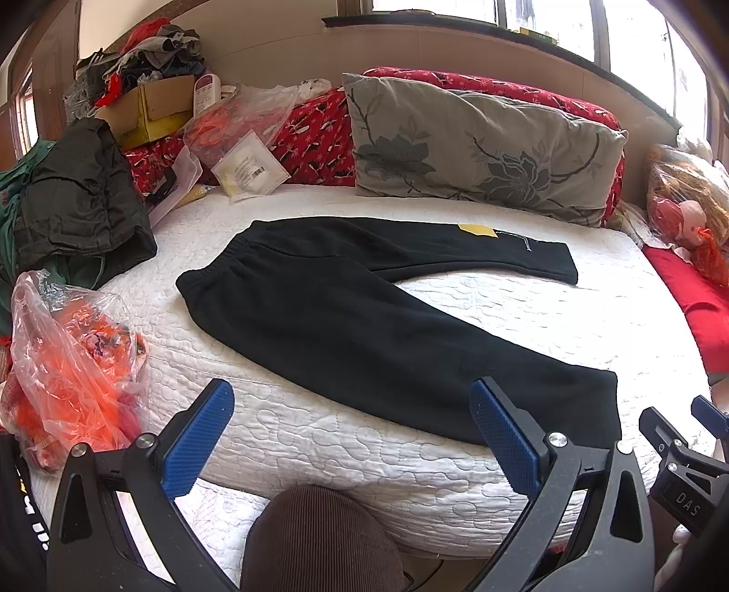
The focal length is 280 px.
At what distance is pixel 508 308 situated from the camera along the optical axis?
312 mm

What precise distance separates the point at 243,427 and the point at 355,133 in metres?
0.565

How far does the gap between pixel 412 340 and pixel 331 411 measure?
0.106 meters

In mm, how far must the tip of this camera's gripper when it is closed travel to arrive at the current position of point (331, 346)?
145

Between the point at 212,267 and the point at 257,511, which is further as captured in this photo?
the point at 212,267

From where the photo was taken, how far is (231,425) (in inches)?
9.39

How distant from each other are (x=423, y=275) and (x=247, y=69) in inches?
36.71

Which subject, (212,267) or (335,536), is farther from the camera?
(212,267)

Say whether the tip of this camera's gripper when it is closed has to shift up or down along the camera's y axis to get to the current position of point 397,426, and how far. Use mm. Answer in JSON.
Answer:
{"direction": "down", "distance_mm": 77}

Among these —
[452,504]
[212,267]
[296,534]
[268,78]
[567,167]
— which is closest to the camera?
[296,534]

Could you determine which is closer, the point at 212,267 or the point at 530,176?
the point at 212,267

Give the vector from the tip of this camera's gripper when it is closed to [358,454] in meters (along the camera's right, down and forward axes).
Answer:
(0.007, 0.100, 0.088)

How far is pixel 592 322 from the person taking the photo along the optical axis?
28.4 centimetres

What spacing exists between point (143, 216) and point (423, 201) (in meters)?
0.561

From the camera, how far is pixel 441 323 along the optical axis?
28.5 centimetres

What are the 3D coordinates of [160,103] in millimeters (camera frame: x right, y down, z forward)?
(-613, -633, 578)

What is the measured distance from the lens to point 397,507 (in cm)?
20.1

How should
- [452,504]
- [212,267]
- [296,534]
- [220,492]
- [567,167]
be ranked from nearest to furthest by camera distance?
[296,534] → [452,504] → [220,492] → [212,267] → [567,167]

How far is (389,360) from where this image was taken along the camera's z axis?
0.261 meters

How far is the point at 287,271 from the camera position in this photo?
0.348 meters

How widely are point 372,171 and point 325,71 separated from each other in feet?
1.476

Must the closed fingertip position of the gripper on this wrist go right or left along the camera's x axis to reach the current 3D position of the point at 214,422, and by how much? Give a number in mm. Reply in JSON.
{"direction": "left", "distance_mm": 50}

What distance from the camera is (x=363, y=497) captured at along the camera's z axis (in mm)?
207

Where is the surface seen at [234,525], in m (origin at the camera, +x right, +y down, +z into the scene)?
(-0.114, 0.221, 0.191)

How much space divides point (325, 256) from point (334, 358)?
5.93 inches

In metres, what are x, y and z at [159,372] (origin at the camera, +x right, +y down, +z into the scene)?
(-0.227, 0.087, 0.270)

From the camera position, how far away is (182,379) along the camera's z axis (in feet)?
0.870
